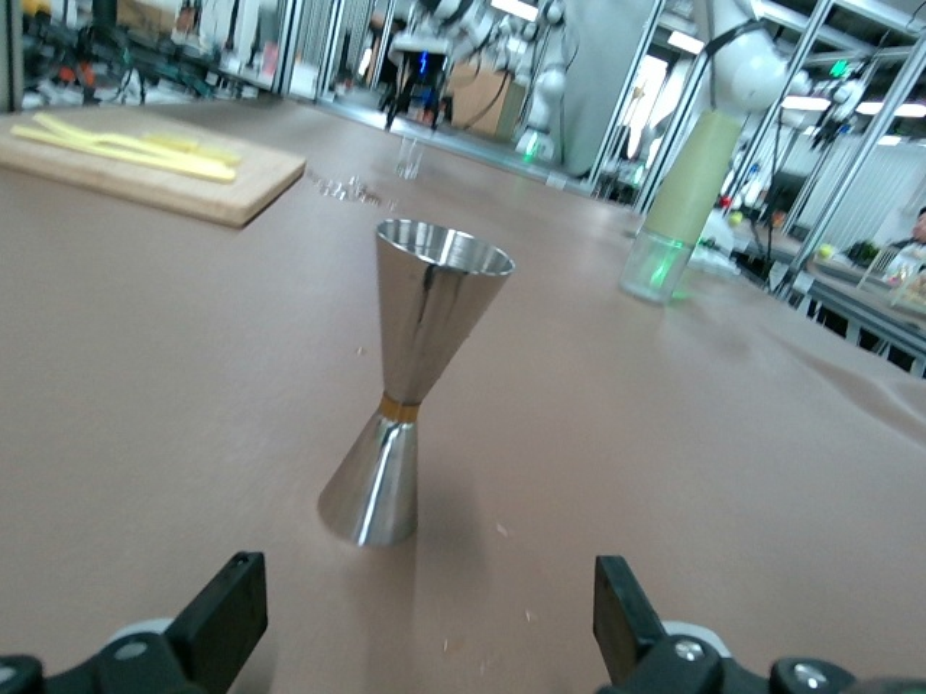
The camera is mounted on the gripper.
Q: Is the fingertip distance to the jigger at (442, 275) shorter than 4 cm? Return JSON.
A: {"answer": false}
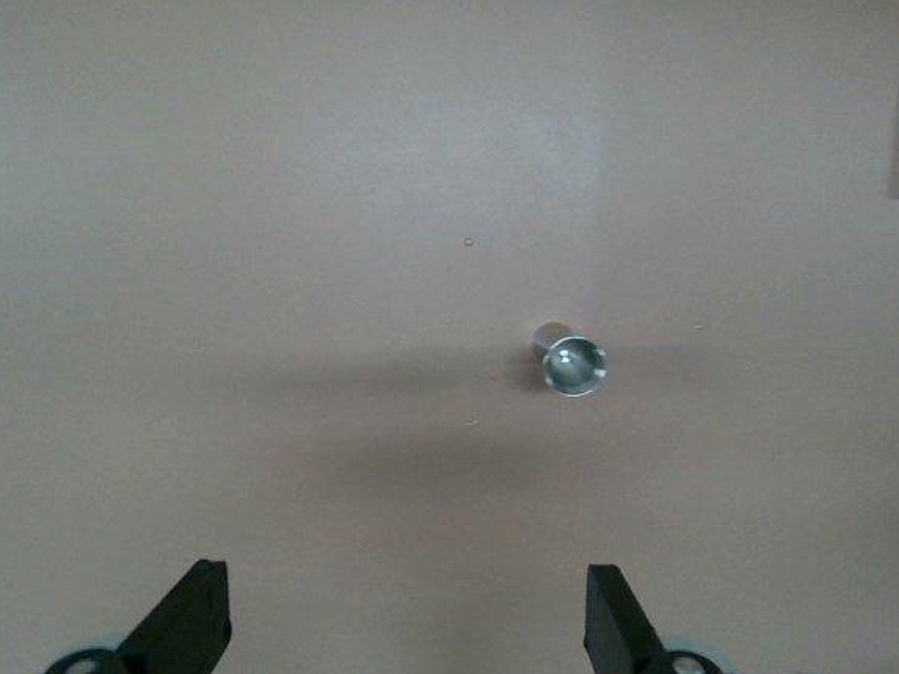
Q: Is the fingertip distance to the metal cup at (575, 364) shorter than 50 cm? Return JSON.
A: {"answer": true}
